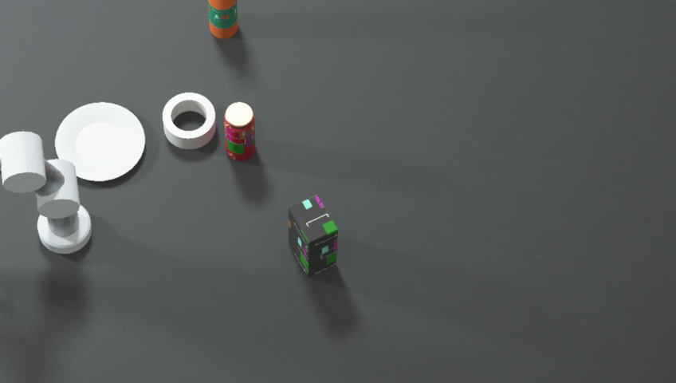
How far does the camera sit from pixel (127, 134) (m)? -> 4.48
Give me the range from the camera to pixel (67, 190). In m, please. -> 4.18
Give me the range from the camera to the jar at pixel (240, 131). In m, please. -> 4.35
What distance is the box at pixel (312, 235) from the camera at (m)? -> 4.21
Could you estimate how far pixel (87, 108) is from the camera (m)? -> 4.50
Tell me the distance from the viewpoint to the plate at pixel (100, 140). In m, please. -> 4.48
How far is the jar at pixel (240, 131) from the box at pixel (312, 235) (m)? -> 0.29
